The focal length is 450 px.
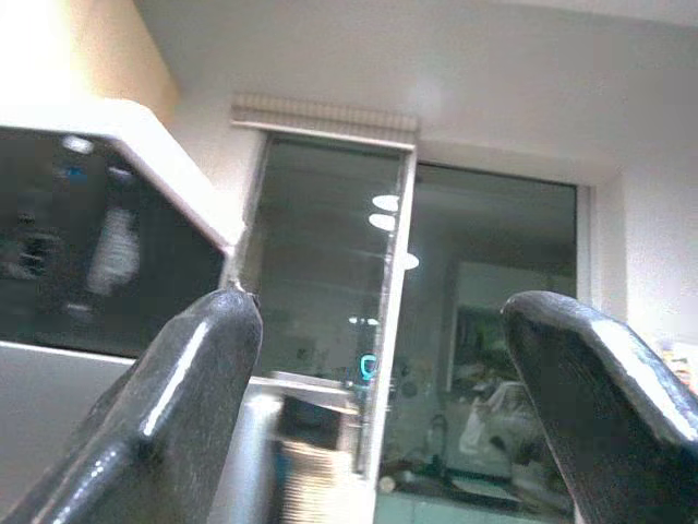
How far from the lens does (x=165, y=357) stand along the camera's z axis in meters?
0.07

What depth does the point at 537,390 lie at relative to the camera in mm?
86

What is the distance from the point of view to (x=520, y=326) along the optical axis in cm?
8.9

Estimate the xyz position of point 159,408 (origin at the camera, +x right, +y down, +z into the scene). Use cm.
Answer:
(-2.6, 1.9, 5.9)

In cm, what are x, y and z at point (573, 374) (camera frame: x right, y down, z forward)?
(3.6, 1.8, 7.3)

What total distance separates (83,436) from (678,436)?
0.08m

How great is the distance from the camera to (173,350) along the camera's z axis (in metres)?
0.07

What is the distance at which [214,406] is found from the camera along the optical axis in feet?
0.24

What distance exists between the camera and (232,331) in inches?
3.18

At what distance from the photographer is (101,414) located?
60 millimetres

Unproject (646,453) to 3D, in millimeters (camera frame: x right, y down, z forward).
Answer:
(40, 25, 60)

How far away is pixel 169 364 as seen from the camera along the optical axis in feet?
0.21

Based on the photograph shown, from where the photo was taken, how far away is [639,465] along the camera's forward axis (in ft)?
0.20

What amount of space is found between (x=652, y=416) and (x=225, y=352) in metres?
0.07
